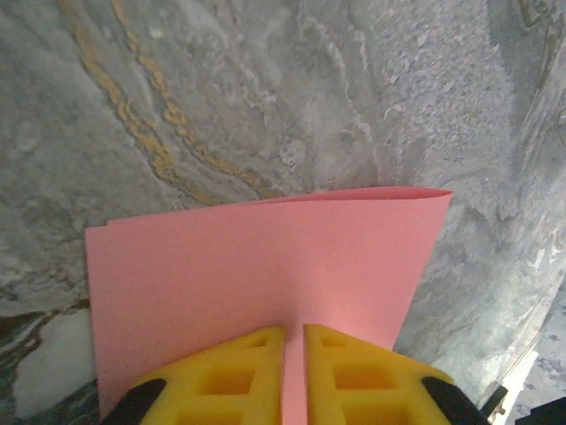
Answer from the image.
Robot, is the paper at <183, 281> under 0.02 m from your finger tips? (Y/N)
N.
